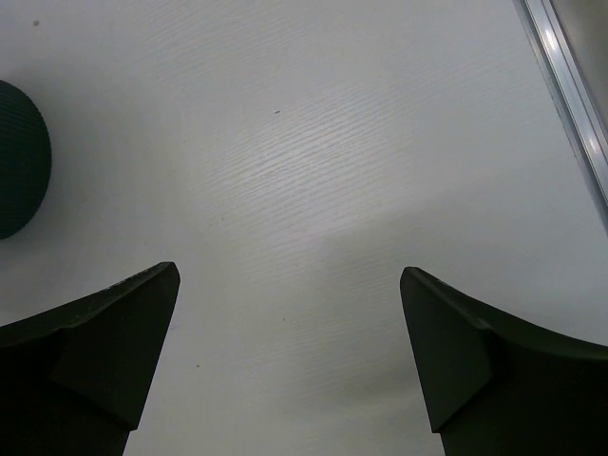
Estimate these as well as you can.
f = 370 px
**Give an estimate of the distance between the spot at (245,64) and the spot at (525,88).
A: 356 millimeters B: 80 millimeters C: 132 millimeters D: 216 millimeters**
D

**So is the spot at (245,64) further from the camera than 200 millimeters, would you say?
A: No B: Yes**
B

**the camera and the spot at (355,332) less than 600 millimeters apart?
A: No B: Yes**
B

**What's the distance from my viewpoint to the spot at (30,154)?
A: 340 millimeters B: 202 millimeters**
A

